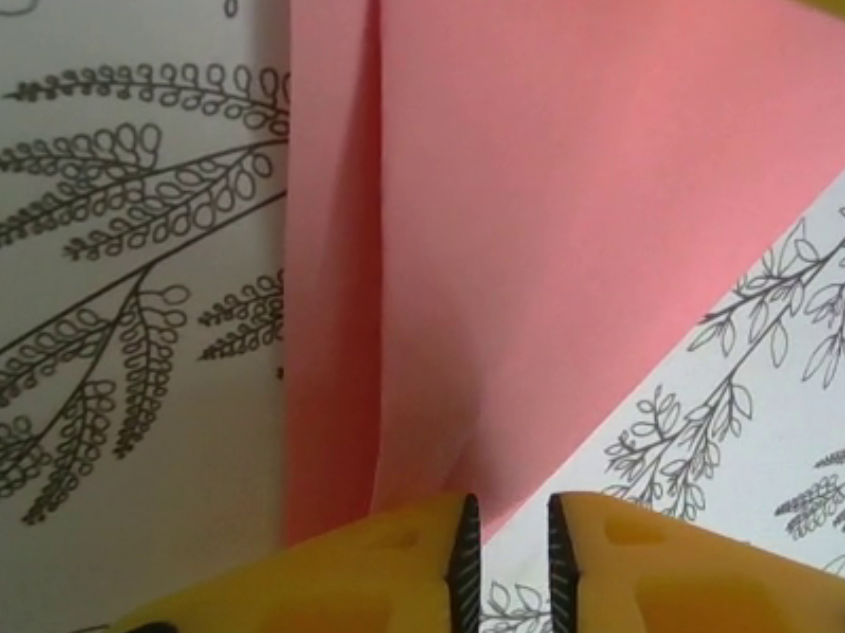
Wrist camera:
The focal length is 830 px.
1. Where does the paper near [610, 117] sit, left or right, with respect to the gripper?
I'd say right.
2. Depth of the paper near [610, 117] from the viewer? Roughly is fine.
The camera is 0.09 m from the paper near [610, 117].
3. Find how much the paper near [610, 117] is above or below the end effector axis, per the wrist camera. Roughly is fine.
The paper near [610, 117] is 0.04 m up.
